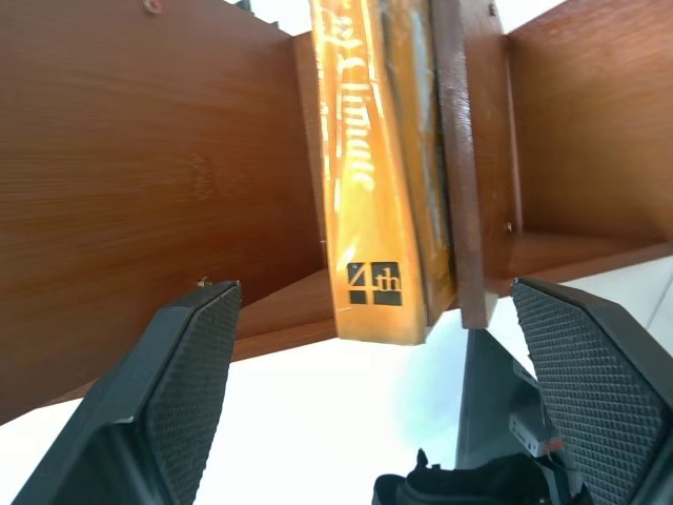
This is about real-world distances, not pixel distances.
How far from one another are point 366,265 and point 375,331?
1.8 centimetres

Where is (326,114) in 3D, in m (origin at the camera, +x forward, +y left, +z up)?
(0.112, 0.003, 0.038)

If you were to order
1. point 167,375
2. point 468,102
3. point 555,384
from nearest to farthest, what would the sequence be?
point 167,375 → point 555,384 → point 468,102

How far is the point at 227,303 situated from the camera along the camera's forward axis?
0.097 meters

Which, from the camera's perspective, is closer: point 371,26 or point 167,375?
point 167,375

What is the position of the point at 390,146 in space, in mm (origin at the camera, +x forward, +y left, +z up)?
(106, -14, 27)

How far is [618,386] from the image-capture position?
68 mm

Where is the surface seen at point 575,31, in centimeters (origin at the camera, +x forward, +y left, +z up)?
(29.7, -17.4, 16.2)

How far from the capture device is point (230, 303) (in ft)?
0.330

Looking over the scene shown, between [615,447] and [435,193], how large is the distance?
7.7 cm

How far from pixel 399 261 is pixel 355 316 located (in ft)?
0.064

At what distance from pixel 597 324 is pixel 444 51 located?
10.1cm

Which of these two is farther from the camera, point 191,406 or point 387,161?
point 387,161

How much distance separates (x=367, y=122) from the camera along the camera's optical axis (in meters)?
0.107

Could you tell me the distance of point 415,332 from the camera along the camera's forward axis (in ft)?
0.357

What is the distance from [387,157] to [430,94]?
0.122ft

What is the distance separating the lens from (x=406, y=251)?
10.6 cm

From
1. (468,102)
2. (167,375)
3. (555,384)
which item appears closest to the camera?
(167,375)

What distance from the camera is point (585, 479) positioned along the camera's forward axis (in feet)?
0.262

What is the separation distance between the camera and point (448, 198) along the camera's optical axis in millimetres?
136

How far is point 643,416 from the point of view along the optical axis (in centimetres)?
6.3

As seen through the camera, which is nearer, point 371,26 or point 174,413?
point 174,413

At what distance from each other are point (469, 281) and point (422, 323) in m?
0.039
